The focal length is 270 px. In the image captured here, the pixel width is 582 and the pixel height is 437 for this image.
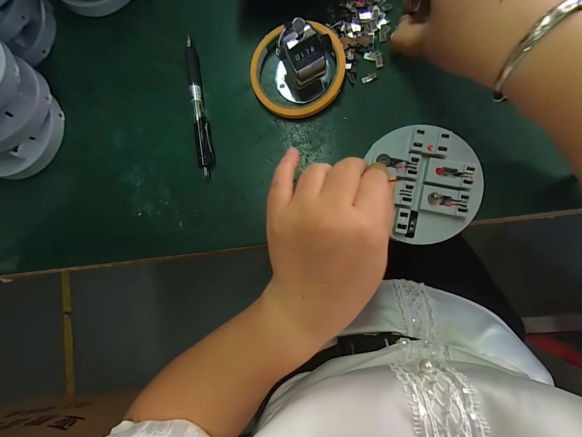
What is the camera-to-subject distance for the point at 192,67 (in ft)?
0.902

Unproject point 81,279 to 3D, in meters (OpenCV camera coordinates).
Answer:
(-0.884, 0.257, 1.138)

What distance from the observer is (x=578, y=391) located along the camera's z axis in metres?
0.474

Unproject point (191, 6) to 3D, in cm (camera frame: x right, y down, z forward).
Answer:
(-10.2, -21.8, 27.8)

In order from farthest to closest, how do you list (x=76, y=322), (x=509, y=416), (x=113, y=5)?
(x=76, y=322) → (x=113, y=5) → (x=509, y=416)

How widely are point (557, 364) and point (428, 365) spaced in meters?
0.542

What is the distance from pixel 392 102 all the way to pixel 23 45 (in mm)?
381

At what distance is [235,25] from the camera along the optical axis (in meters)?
0.277

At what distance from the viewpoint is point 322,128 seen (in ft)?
0.871

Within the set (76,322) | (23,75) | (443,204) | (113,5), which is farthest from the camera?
(76,322)

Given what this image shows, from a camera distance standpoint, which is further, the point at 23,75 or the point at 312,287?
the point at 23,75

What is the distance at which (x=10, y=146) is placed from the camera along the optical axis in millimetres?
260

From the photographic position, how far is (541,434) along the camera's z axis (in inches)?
5.67

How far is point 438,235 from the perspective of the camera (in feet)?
0.764

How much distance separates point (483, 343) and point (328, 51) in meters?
0.335

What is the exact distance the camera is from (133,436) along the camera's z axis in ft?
0.621

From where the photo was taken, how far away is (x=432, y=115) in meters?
0.252

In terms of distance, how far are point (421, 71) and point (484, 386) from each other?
0.253 m

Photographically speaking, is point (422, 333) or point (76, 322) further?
point (76, 322)

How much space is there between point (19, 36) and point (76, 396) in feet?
4.566

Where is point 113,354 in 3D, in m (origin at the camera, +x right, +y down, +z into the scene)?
(-0.820, 0.629, 1.247)

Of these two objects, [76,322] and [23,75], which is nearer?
[23,75]

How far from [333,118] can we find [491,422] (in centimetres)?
25.3
